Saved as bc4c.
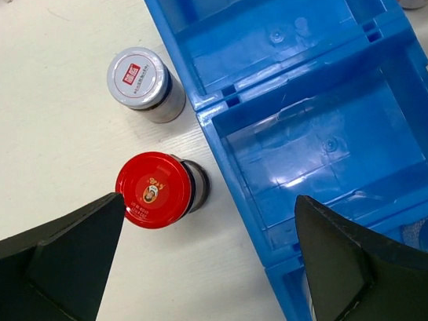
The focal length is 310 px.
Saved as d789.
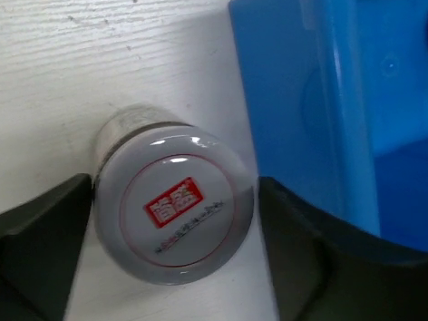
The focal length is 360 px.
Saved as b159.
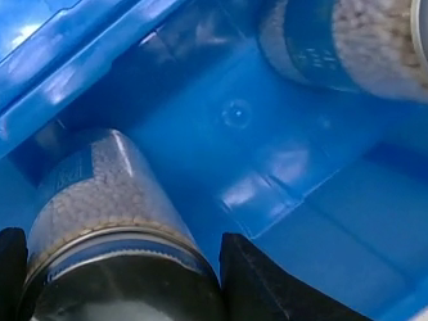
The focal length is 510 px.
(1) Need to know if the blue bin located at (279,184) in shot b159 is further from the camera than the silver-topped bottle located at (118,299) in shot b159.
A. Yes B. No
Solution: A
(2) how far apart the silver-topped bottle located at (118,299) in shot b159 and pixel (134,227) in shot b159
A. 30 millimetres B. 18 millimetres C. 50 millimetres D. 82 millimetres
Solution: B
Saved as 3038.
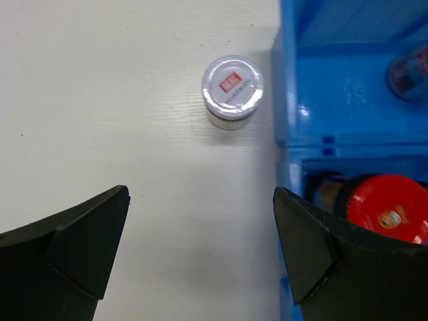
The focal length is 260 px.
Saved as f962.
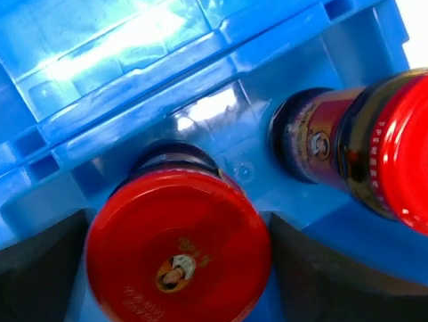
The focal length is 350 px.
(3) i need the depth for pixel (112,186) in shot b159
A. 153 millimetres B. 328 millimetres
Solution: A
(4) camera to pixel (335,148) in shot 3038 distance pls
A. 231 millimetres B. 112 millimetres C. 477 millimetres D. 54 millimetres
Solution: A
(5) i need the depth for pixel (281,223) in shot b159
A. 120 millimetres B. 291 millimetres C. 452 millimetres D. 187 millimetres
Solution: B
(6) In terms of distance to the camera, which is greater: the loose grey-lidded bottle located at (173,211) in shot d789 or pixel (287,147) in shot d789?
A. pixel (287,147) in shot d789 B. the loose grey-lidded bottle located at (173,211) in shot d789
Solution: A
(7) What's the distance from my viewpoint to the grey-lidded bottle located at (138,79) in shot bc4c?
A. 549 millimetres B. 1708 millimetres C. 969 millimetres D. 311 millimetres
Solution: D
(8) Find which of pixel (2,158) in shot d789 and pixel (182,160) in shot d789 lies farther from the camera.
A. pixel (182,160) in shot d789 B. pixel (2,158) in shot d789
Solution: B
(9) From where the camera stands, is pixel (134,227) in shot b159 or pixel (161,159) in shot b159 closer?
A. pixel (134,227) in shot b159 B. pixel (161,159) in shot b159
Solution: A
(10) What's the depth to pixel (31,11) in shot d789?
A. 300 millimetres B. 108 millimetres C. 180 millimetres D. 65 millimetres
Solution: C
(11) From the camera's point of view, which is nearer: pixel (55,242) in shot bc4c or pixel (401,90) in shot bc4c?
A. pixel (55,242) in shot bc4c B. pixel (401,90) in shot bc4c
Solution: A
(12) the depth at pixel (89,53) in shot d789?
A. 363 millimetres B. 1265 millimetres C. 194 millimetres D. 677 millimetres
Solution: C
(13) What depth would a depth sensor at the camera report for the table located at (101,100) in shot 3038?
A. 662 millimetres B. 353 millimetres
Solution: B
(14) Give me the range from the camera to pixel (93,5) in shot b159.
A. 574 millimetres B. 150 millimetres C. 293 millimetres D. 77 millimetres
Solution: B
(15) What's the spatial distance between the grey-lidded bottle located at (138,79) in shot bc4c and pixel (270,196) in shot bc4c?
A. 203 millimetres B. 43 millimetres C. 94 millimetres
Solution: A
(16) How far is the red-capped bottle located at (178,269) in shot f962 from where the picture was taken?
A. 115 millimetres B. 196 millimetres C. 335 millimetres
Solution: A
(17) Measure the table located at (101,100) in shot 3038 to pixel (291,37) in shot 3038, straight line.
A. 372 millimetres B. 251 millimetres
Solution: B
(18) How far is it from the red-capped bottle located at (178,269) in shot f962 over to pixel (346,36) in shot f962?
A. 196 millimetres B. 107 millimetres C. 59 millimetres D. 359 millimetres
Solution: A
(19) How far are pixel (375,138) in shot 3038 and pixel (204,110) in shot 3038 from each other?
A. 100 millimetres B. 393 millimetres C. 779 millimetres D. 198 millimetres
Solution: D
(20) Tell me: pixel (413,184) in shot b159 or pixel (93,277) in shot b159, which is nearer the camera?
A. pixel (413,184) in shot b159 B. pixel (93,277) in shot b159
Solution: B
